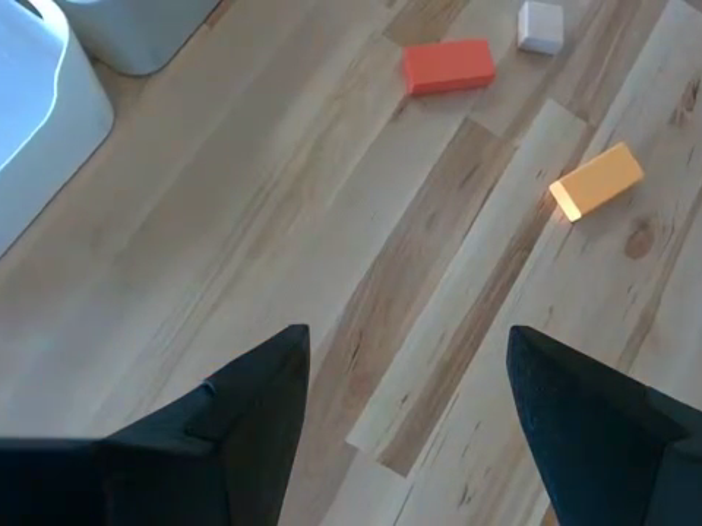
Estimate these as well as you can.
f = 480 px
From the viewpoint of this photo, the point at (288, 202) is 30.7 centimetres away.
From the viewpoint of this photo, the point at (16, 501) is 3.6 centimetres away.
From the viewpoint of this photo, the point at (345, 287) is 30.0 centimetres away.
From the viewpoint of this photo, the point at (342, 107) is 32.2 centimetres away.
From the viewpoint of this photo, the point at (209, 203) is 30.3 centimetres away.
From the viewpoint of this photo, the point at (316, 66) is 32.5 centimetres away.
